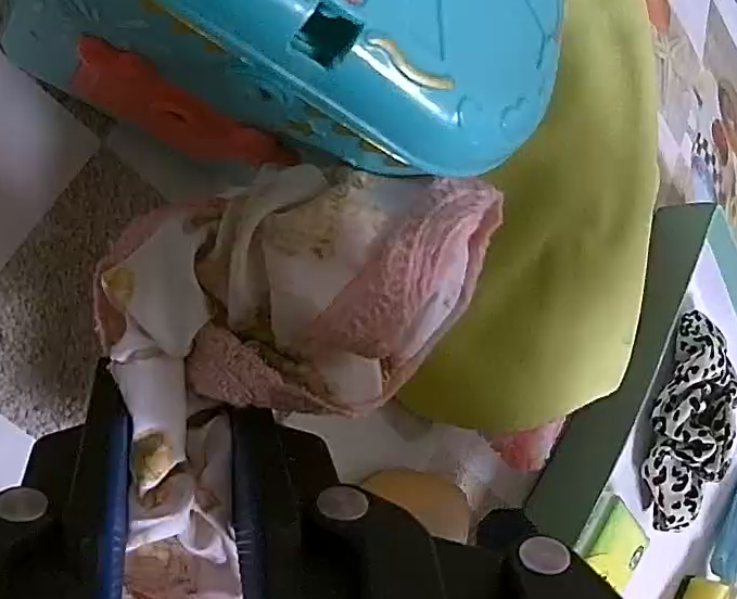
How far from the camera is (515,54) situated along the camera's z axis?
90 millimetres

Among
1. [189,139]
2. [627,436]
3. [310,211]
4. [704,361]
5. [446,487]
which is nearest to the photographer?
[310,211]

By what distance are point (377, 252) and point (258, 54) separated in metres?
0.035

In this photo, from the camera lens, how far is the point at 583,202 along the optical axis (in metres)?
0.165

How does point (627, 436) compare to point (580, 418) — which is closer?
point (627, 436)

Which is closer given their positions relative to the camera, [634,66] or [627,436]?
[634,66]

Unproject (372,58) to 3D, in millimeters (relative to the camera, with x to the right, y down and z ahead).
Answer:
(1, -28, 75)

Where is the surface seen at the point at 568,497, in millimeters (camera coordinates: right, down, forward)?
(74, 70, 223)

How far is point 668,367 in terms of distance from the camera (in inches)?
11.50

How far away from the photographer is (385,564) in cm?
7.4

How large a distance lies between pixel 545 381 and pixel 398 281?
95 mm

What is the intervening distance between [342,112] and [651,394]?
0.252m

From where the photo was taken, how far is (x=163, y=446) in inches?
3.89

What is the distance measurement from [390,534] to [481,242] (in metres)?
0.049

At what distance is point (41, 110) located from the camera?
0.127 metres

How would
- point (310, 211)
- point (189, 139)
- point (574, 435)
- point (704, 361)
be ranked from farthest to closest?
point (704, 361)
point (574, 435)
point (189, 139)
point (310, 211)

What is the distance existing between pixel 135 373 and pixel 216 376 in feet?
0.042

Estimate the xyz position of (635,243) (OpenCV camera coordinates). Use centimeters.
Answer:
(7.7, -1.3, 18.0)

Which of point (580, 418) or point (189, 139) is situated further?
point (580, 418)

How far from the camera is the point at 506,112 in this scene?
0.295 feet

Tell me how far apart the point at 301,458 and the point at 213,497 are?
19mm

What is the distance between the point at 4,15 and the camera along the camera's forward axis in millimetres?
118

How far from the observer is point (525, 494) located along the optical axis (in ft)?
0.776
